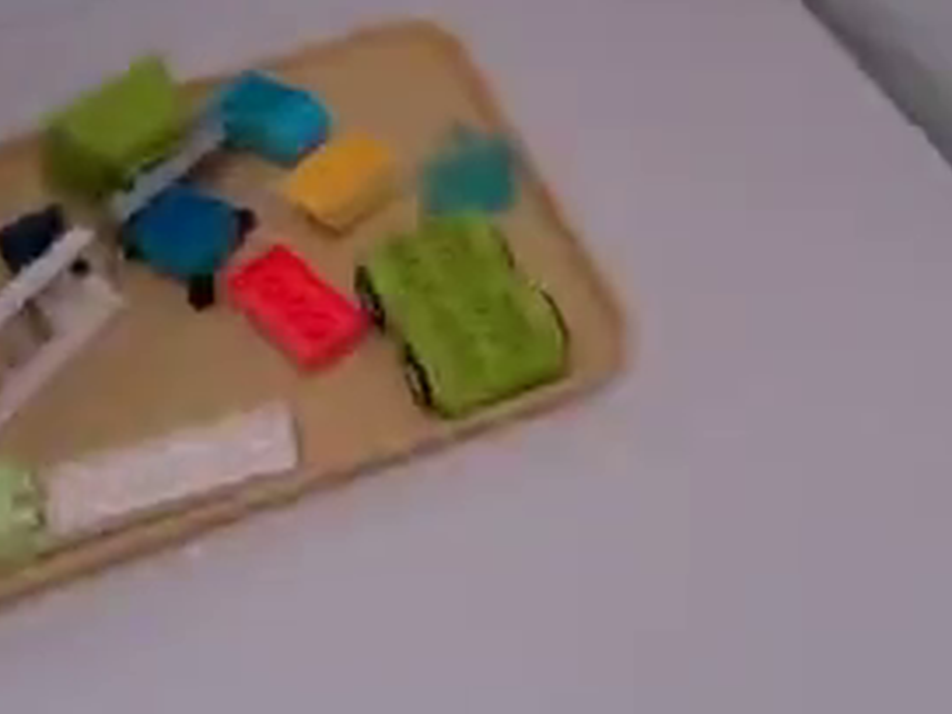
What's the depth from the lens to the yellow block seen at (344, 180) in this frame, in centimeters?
61.6 centimeters
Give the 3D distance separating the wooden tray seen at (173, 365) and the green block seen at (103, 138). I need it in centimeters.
10.9 centimeters
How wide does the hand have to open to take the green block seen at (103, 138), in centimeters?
3.8 centimeters
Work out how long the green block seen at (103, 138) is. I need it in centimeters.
6.8 centimeters
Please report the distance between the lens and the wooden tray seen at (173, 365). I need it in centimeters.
57.2 centimeters
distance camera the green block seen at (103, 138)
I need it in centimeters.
60.6 centimeters
